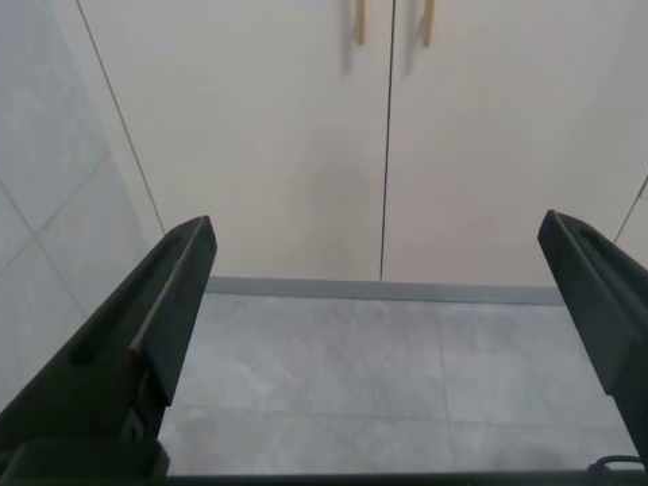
Work out how far the grey floor at 362,378 is from the camera's viewpoint.
a) 24.5 inches
b) 34.3 inches
c) 12.5 inches
d) 17.5 inches
b)
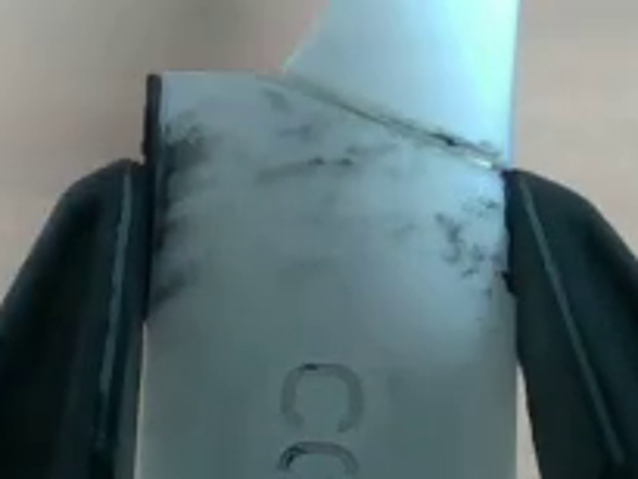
Work out how far the surface at 309,433 is from the camera's viewpoint.
a) 2.4 inches
b) 9.3 inches
c) 4.8 inches
c)
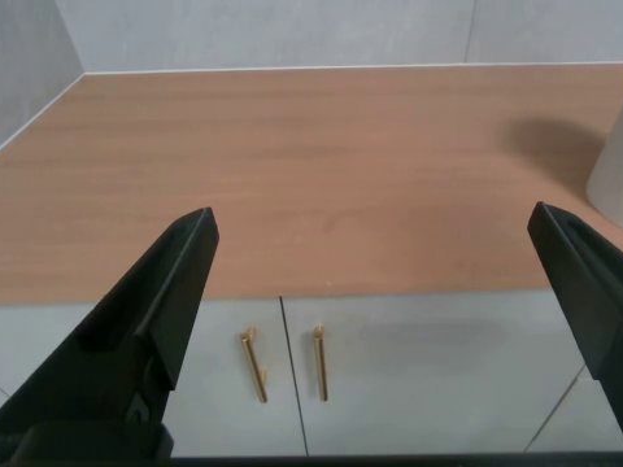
Work out how far the surface at 190,91 is from the camera's viewpoint.
a) 15.6 inches
b) 64.6 inches
c) 31.7 inches
d) 131.7 inches
c)
